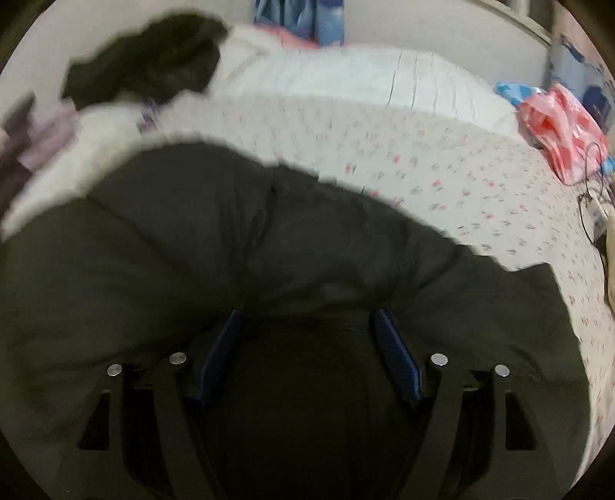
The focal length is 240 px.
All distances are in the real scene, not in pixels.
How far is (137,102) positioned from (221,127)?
26.8cm

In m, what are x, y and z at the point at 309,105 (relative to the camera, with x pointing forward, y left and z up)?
(0.445, -0.011, 0.317)

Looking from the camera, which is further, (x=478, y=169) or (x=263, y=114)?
(x=263, y=114)

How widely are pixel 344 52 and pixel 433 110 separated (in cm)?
43.0

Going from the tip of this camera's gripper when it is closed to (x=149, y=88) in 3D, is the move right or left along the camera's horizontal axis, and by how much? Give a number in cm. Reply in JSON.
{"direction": "left", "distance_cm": 37.6}

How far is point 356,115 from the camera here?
0.418 metres

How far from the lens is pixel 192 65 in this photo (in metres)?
0.406

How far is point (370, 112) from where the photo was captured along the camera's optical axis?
419 millimetres

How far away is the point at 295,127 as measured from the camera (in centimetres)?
39.6

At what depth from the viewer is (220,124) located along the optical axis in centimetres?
44.0

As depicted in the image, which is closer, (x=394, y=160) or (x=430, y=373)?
(x=430, y=373)

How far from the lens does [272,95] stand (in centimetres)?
47.9

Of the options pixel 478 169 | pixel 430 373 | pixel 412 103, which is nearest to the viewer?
pixel 430 373

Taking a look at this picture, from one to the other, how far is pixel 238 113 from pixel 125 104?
0.315 meters

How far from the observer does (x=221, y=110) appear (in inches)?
19.06

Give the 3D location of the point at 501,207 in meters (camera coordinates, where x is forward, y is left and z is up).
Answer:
(0.246, -0.280, 0.063)

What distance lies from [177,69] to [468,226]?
2.226 ft

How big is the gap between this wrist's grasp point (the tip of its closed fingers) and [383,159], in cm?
28.0

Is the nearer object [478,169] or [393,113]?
[478,169]

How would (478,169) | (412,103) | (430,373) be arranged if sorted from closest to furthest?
(430,373)
(478,169)
(412,103)

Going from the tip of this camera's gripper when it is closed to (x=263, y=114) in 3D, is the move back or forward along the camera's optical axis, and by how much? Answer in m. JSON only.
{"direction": "forward", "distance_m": 0.315}

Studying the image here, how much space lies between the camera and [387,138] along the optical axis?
359mm

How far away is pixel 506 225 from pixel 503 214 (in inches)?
0.84

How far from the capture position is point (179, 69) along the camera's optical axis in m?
0.393

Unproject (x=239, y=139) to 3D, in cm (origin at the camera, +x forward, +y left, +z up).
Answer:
(38.7, 11.9, 20.4)

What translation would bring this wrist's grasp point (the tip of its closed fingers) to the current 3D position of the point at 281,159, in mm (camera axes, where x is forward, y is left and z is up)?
(207, 35, 175)

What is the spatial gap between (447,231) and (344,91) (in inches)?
16.65
